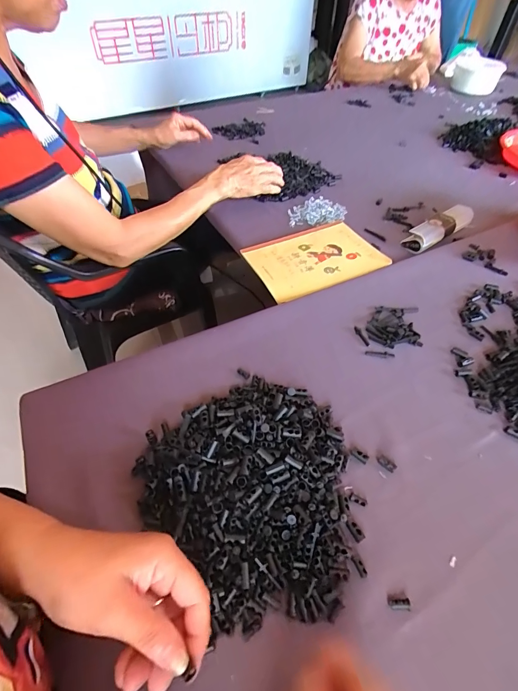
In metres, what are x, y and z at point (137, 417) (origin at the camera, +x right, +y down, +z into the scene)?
(-0.132, 0.078, 0.378)

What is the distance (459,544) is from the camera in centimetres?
30.9

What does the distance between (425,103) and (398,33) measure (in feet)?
1.518

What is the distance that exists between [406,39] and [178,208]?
1.517m

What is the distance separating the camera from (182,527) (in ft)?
0.996

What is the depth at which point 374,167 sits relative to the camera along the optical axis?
0.842 meters

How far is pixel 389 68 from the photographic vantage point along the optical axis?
1279 millimetres

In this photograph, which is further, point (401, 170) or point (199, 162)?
point (199, 162)

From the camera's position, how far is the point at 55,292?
0.713m

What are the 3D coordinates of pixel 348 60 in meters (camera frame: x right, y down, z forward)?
(0.352, -1.124, 1.375)

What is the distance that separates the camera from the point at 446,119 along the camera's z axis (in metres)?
1.124

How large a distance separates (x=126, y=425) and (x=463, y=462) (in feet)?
1.157

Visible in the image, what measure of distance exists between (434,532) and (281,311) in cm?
30.1

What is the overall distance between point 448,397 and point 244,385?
24.1 centimetres

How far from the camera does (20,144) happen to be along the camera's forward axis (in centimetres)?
45.0

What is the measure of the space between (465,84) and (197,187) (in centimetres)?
137.3

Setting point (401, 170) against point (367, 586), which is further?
point (401, 170)

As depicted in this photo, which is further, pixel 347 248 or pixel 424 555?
pixel 347 248

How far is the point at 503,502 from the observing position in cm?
32.8

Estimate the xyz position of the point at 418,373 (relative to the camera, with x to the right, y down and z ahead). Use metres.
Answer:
(0.197, 0.035, 0.429)

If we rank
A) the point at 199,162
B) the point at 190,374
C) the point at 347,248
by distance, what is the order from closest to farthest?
the point at 190,374 → the point at 347,248 → the point at 199,162

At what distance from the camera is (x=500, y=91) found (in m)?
1.369

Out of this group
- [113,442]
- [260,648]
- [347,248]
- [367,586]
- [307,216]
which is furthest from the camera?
[307,216]
